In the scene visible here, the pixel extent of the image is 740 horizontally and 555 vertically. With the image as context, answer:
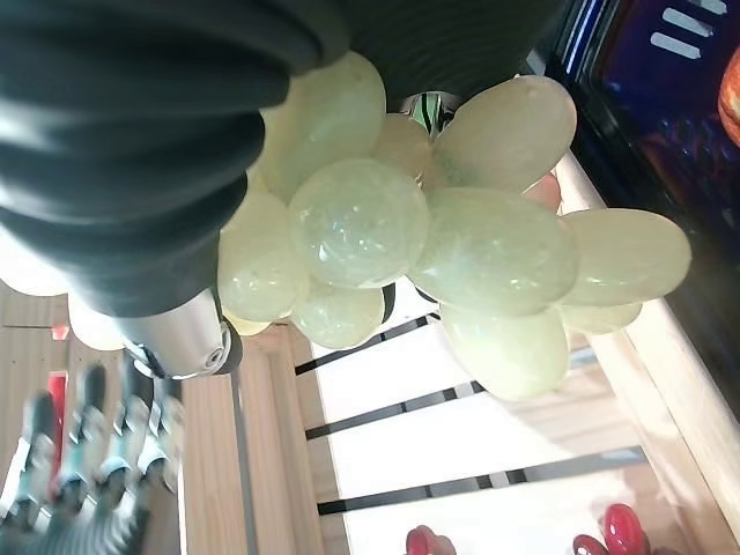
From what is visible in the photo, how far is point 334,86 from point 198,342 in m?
0.06

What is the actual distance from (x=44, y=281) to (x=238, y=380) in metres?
0.29

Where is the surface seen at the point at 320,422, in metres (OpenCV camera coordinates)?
(-0.036, 0.147, 0.416)

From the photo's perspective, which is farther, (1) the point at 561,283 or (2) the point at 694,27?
(2) the point at 694,27

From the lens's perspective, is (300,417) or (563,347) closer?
(563,347)

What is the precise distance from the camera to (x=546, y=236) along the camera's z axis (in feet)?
0.25

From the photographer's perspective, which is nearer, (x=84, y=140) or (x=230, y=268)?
(x=84, y=140)

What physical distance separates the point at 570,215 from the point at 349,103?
2.36 inches

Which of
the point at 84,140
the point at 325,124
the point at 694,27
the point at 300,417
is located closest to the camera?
the point at 84,140

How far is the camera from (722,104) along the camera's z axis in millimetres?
278

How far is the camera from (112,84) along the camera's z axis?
0.04m

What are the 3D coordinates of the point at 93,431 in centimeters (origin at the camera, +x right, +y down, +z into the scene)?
(-12.7, 6.7, 17.9)

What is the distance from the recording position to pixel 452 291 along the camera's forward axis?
3.04 inches

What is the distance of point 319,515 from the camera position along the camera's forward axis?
0.39m

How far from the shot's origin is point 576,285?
0.264 ft

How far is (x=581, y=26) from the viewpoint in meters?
0.27

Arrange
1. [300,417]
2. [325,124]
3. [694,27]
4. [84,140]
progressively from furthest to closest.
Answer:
[300,417], [694,27], [325,124], [84,140]

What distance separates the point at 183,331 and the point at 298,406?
372 millimetres

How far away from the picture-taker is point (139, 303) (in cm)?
6.4

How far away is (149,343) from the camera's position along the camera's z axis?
0.07 meters

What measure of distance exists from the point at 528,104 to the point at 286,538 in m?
0.41

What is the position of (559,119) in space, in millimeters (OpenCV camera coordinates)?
(46, -39, 82)
